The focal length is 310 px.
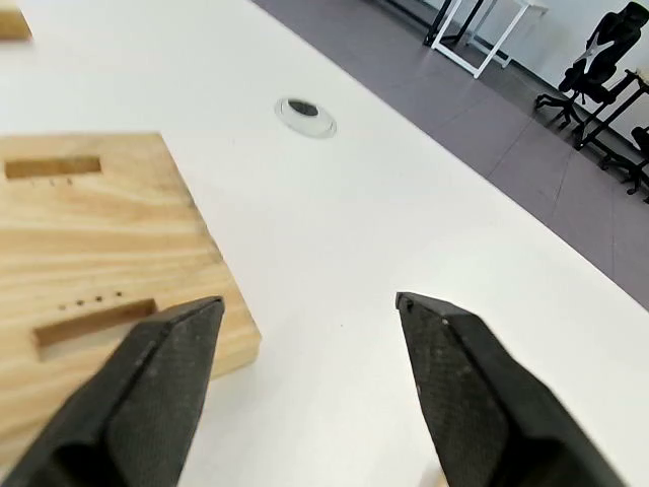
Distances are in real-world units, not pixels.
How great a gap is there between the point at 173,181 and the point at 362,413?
160 mm

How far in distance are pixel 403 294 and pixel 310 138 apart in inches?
9.32

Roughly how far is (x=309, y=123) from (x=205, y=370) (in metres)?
0.281

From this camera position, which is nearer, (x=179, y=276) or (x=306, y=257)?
(x=179, y=276)

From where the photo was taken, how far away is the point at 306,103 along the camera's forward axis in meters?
0.328

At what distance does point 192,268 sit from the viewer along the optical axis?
0.142 meters

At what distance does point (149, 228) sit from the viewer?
0.477 ft

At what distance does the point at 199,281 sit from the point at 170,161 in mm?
81

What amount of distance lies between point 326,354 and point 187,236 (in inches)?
3.78

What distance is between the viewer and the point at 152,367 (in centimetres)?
6.2

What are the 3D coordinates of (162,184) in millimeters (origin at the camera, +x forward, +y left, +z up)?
(163, 84, 42)

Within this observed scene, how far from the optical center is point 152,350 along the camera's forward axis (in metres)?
0.063

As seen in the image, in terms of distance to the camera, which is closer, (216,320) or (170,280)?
(216,320)

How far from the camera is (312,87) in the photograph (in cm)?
34.9

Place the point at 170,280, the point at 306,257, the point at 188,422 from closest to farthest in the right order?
the point at 188,422
the point at 170,280
the point at 306,257

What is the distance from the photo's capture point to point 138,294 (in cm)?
12.7

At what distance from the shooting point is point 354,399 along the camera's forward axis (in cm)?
16.4

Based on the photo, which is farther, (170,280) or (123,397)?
(170,280)

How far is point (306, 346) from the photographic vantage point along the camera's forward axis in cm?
17.2

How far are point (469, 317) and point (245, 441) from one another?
0.380ft

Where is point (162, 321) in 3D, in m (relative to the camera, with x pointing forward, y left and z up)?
(0.072, 0.037, -0.013)

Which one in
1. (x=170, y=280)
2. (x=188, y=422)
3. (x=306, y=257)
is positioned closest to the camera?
(x=188, y=422)

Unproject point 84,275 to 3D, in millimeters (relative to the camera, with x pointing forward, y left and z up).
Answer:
(124, 96, -5)
